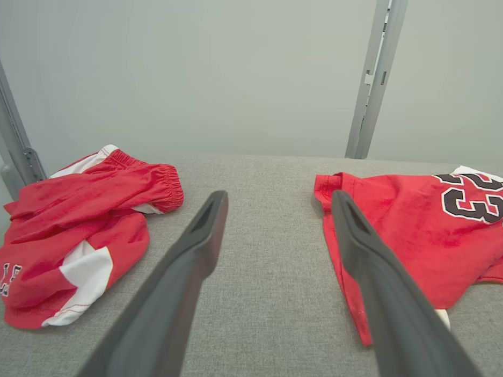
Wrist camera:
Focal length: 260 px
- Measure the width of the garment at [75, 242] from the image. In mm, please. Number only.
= 182
